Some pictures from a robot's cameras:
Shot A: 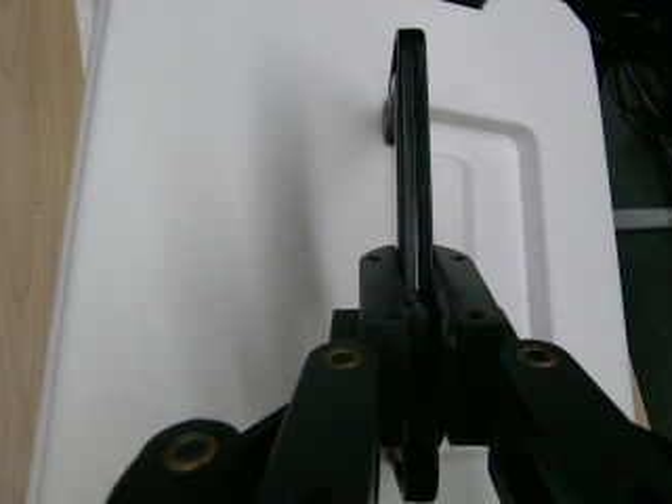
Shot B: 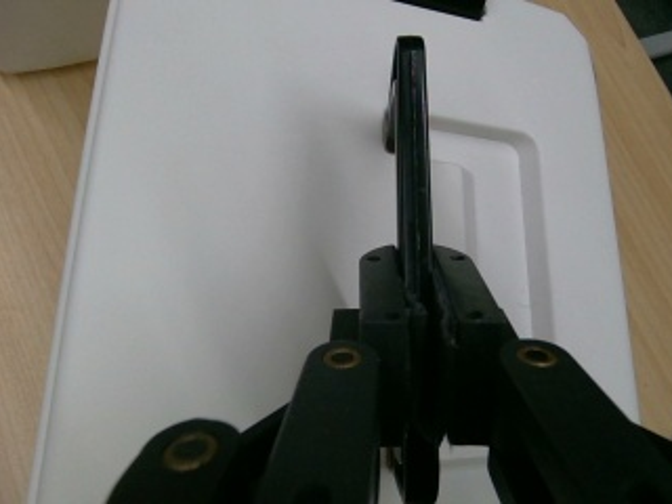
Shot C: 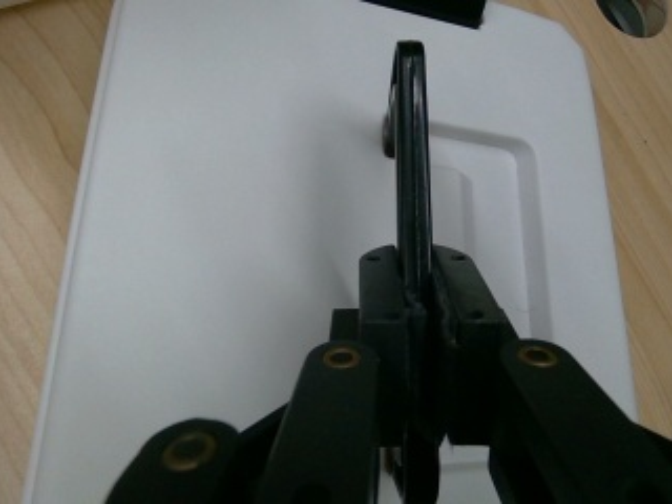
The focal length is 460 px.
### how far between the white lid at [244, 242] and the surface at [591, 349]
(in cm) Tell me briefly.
About 15.0 cm.

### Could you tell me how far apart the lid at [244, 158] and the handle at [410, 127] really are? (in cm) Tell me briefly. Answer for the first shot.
approx 10.3 cm

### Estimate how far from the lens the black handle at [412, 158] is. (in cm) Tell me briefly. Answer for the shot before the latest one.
10.4 cm.

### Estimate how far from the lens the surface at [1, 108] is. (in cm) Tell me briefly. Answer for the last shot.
It's roughly 17.1 cm from the lens.

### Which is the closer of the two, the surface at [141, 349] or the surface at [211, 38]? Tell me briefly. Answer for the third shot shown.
The surface at [141, 349] is the nearer one.

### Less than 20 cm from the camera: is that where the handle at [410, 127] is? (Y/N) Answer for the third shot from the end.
Y.

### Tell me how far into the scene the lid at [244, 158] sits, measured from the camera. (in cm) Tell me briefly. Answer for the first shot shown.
About 19.1 cm from the camera.

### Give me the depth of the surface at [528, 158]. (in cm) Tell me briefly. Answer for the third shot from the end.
I'd estimate 23.4 cm.

